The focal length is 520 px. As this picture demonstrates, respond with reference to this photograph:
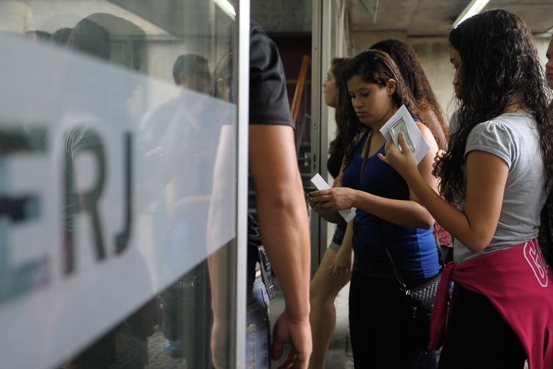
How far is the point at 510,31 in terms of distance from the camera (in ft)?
4.70

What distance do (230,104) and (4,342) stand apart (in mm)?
645

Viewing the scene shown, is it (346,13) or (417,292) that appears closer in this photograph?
(417,292)

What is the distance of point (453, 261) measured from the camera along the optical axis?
4.80 feet

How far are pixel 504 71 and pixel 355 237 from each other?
742mm

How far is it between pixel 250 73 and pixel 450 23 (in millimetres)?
11572

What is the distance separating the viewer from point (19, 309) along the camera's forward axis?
1.17ft

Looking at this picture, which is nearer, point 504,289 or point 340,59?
point 504,289

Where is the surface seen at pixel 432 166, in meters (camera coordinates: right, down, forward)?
(0.52, -0.06, 1.74)

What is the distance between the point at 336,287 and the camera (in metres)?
2.76

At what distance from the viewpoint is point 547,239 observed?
55.1 inches

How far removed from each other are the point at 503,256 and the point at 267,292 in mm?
606

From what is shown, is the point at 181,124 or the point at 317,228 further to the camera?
the point at 317,228

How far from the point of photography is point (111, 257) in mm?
507

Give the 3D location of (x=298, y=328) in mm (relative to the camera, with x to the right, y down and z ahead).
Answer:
(50, 328, 1182)

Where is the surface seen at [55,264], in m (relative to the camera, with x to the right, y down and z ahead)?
(-0.17, 0.06, 0.40)

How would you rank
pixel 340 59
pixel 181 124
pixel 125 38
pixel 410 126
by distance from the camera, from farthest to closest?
pixel 340 59 > pixel 410 126 > pixel 181 124 > pixel 125 38

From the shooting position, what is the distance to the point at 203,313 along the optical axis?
876 millimetres

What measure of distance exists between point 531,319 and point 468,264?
7.6 inches

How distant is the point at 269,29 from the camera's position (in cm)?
899

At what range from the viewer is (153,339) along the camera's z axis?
646mm

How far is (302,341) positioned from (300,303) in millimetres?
104

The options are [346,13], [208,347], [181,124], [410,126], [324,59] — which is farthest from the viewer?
[346,13]
